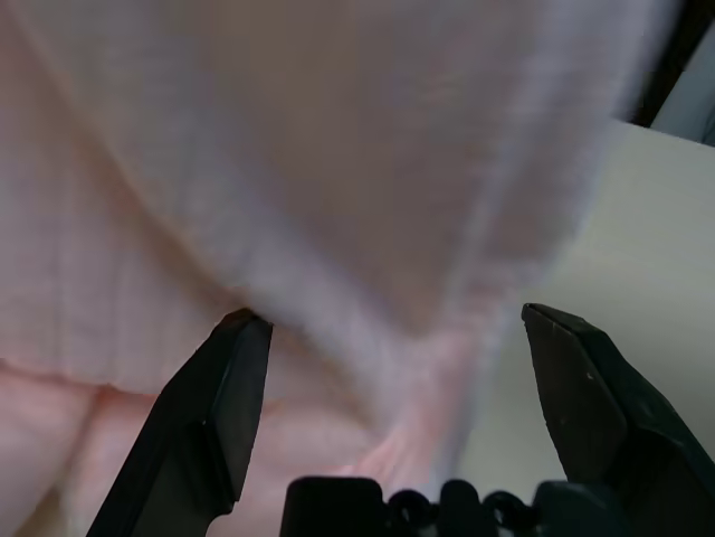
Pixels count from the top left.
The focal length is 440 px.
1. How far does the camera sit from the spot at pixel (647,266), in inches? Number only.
12.3
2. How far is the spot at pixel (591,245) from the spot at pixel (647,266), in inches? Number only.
1.6
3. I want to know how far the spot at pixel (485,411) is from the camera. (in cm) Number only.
20.2
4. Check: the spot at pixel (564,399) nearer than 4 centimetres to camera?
no
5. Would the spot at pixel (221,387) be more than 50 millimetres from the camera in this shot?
yes
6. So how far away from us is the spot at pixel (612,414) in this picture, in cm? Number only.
7.5
